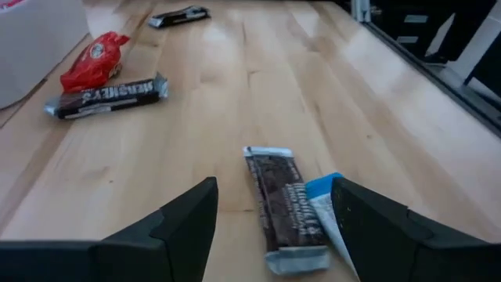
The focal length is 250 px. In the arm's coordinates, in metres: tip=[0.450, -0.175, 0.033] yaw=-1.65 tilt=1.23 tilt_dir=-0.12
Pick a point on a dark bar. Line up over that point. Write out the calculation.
Dark bar: at (282, 201)
Spot straight below the gripper: (270, 214)
Error right in the picture ≈ 0.006 m
Error up in the picture ≈ 0.008 m
Picture right, in the arm's axes = (cos(yaw), sin(yaw)) = (cos(-1.65), sin(-1.65)) = (-0.079, -0.997)
Picture up, in the arm's axes = (-sin(yaw), cos(yaw)) = (0.997, -0.079)
Move = error right × picture right + error up × picture up = 0.006 × (-0.079, -0.997) + 0.008 × (0.997, -0.079) = (0.008, -0.007) m
Target = tip + move = (0.450, -0.175) + (0.008, -0.007) = (0.458, -0.182) m
Distance to move = √(0.008² + (-0.007)²) = 0.011 m
Already lined up (within 0.02 m)? 0.011 < 0.02, so yes
